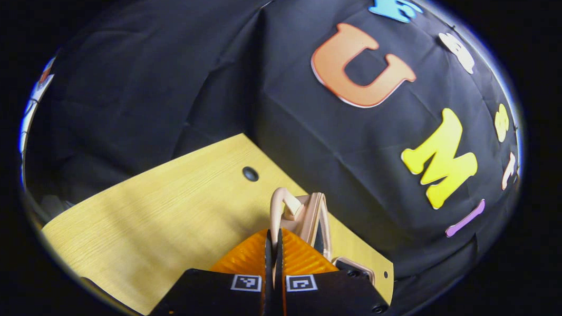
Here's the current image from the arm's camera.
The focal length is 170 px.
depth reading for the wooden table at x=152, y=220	20.0 centimeters.
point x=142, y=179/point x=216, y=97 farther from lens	Point x=216, y=97.
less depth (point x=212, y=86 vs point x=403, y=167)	Point x=403, y=167.
